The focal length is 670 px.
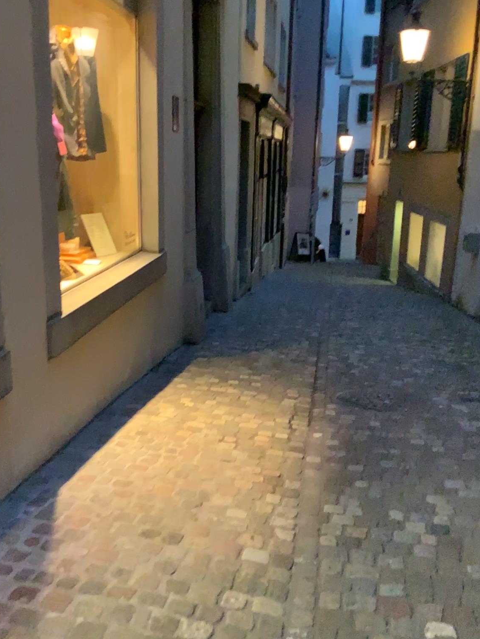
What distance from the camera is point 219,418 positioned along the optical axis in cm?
427

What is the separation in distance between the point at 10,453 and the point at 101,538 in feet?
1.94

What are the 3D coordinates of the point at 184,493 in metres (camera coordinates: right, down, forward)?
(-0.26, 0.80, 3.09)

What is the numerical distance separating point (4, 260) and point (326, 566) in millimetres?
1757

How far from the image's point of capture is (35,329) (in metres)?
3.02

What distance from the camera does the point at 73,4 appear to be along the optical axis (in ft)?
14.7

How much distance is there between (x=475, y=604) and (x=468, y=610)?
5cm

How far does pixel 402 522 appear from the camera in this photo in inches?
116

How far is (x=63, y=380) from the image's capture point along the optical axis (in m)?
3.45

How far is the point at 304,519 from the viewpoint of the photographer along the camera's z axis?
9.64 feet

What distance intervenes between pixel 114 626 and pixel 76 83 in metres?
3.69

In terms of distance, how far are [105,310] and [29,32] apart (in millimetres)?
1767

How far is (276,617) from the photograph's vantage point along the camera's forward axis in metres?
2.22

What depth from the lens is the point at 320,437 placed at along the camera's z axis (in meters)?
4.03

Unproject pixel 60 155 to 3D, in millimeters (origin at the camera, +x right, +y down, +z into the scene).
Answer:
(-1197, -1095, 4474)

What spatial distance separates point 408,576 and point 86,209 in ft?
10.8

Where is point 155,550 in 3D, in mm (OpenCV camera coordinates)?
(-320, 880, 2555)

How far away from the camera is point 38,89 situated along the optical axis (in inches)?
115
